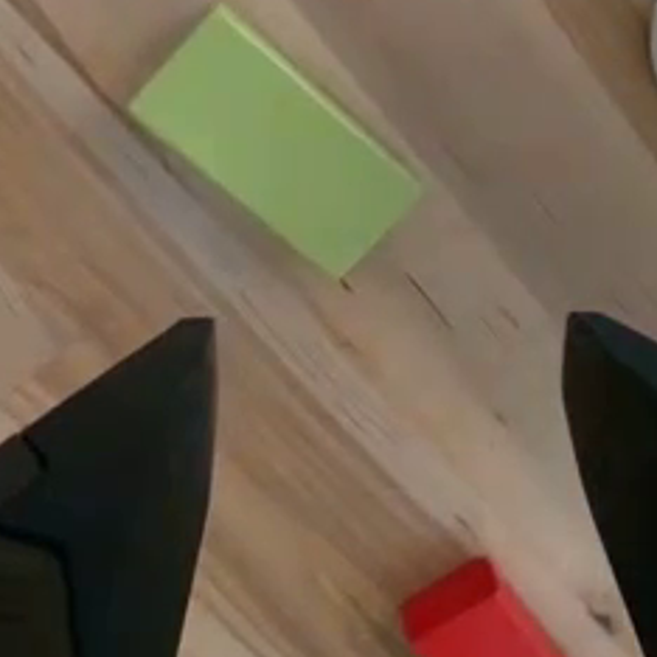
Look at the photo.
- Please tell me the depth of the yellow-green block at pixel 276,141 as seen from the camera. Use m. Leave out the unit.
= 0.196
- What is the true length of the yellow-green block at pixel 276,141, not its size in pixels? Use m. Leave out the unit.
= 0.062
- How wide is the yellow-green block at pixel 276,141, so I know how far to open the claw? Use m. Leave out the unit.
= 0.030
